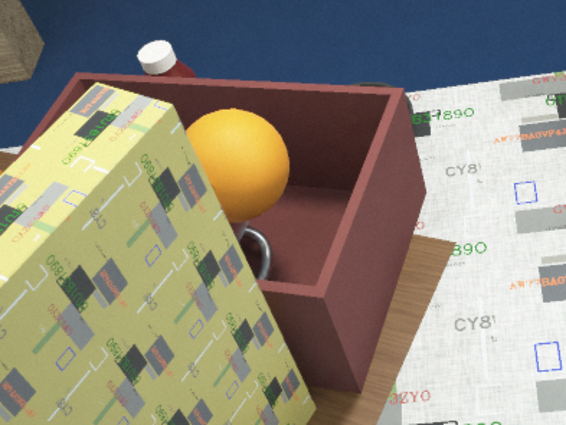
the depth at the spot at pixel <493, 48>, in cm? Leave out the unit.
Answer: 204.5
The spot at pixel <424, 88> vs the box at pixel <81, 347>, which is nearer the lens?
Answer: box at pixel <81, 347>
is the spot at pixel <310, 94> behind the spot at pixel <100, 290> depth-wise
Write 1 for yes and 0 for no.
Answer: 1
What's the distance to the spot at pixel <291, 69> from the camera position, in cm? Leave out the unit.
Answer: 217.9
Give me the depth of the spot at pixel <355, 391>. In cm, please. Leave out the unit.
Answer: 67.6
Estimate how far the spot at pixel <291, 69> lies from the box at pixel <81, 347> in the physical scene. In cm, please. Leave out the unit.
Answer: 176.9
